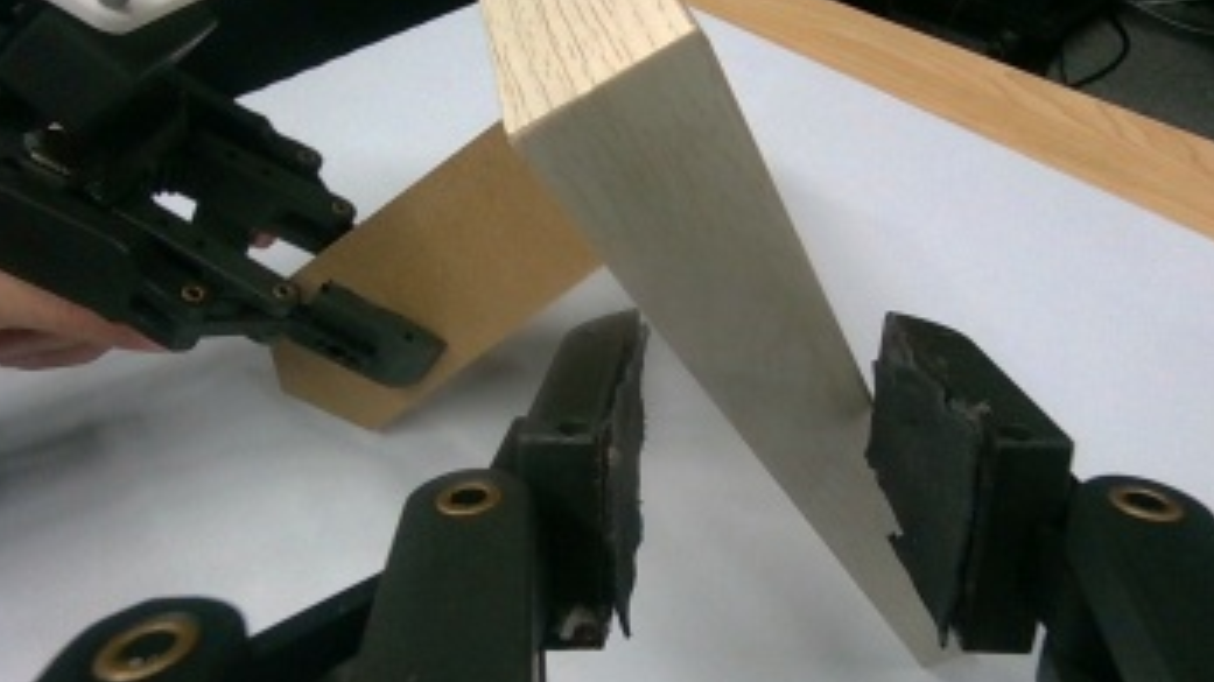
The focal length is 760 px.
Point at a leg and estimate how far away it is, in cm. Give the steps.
Pixel: (453, 257)
Edge pixels: (364, 221), (469, 361)
Size in pixels = √((469 - 364)² + (361 - 221)²) = 175 px
Real size ≈ 5.2 cm
Depth = focal length × real size / size in pixels = 760 × 5.2 / 175 = 22.6 cm
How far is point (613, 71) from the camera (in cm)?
6.9
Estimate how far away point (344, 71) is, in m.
0.481
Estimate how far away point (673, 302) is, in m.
0.088
